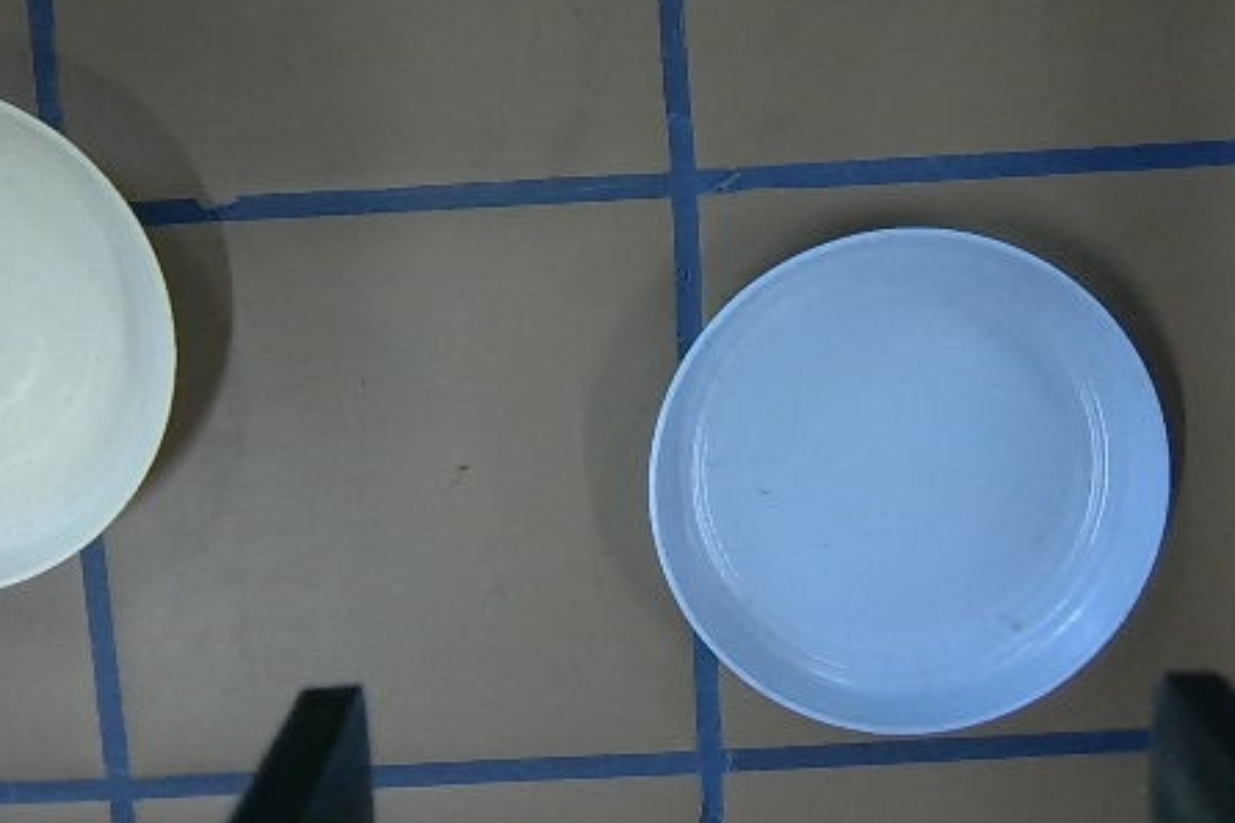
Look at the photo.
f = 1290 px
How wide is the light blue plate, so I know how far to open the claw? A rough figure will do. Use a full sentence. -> The light blue plate has a width of 197 mm.
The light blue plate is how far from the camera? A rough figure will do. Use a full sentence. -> Judging by eye, the light blue plate is 505 mm from the camera.
